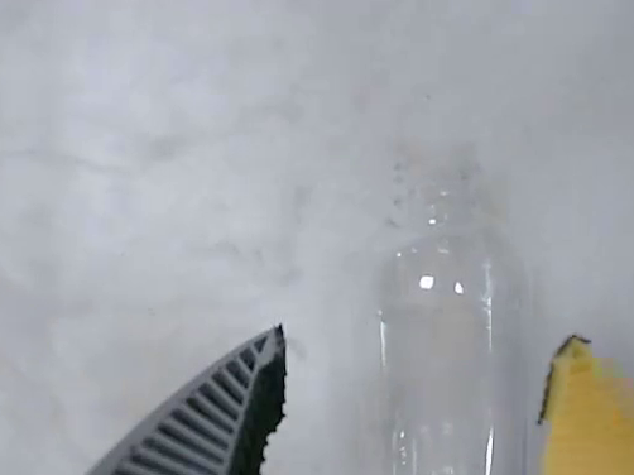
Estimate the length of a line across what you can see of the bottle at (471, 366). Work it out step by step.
Actual size ~ 3.9 cm
Opposite edges: (382, 368), (522, 365)
Size in pixels = sqrt((522 - 382)**2 + (368 - 365)**2) = 140 px
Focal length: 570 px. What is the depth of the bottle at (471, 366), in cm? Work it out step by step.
Distance from the camera = focal length * actual size / size in pixels = 570 * 3.9 / 140 = 15.9 cm
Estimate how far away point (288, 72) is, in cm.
13.5
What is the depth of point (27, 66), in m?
0.137
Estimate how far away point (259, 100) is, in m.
0.138
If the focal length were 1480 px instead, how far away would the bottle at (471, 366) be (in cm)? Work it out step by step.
Distance from the camera = focal length * actual size / size in pixels = 1480 * 3.9 / 140 = 41.2 cm
